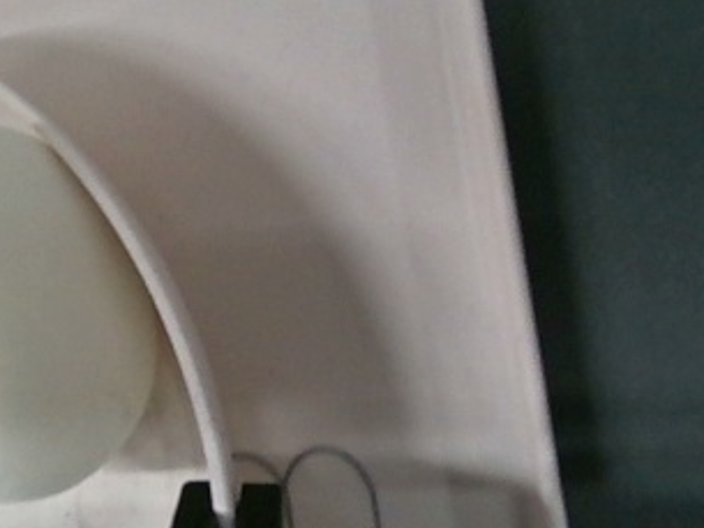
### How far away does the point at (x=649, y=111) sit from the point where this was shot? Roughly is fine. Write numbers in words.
Sixteen centimetres.

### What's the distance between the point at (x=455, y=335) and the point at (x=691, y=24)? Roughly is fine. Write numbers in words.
Seven centimetres.

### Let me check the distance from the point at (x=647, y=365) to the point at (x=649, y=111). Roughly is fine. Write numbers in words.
Five centimetres.

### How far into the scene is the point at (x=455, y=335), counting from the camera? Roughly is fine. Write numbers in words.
Eighteen centimetres.

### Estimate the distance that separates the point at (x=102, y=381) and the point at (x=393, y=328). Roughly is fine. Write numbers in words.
Six centimetres.

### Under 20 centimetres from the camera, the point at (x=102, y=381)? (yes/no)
Yes.

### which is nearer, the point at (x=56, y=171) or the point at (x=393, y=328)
The point at (x=56, y=171).

